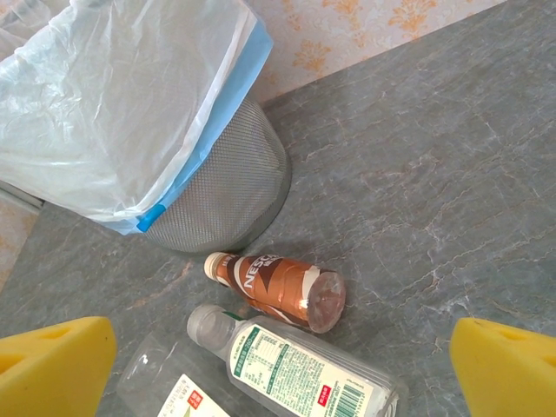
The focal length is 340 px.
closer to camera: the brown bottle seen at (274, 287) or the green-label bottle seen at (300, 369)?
the green-label bottle
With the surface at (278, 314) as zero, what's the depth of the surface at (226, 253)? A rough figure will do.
~4 inches
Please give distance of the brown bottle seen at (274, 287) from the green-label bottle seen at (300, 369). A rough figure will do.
~3 inches
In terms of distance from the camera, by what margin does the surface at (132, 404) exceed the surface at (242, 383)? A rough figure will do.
~4 inches
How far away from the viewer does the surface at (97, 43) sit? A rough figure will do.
~8 inches
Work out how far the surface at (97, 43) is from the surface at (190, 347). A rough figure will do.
~12 inches
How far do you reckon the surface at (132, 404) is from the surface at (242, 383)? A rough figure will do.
~7 inches
